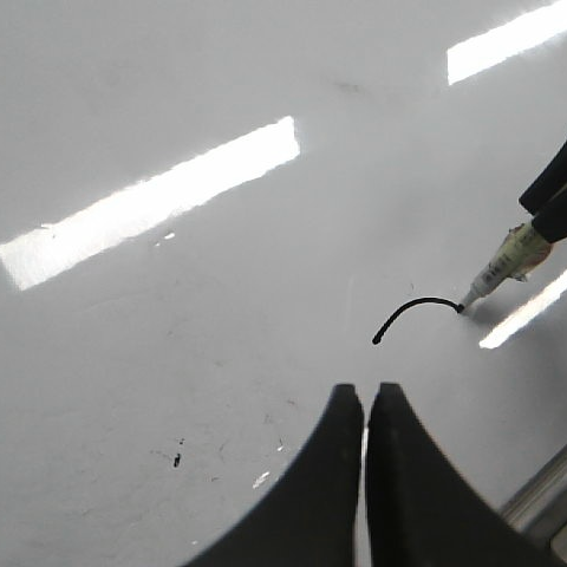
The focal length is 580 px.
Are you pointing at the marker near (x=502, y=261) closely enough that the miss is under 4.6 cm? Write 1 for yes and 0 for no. 0
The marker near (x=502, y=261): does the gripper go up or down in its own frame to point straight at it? Move down.
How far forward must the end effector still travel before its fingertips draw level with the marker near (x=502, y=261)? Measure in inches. 9.6 in or so.
